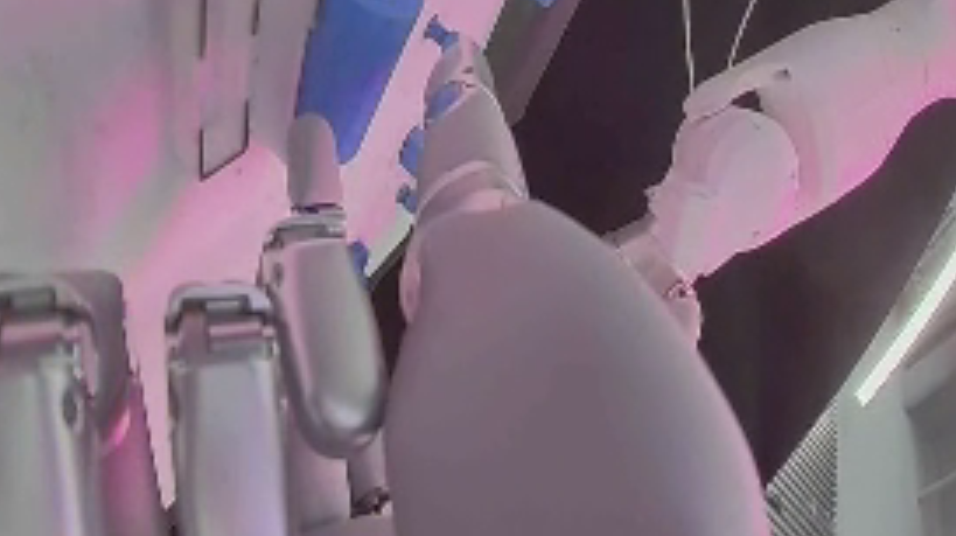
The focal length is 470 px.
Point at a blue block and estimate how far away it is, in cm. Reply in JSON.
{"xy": [372, 1], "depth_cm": 12.1}
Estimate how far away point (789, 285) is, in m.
0.826
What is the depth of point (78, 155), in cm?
9.7
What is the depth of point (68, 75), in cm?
8.4
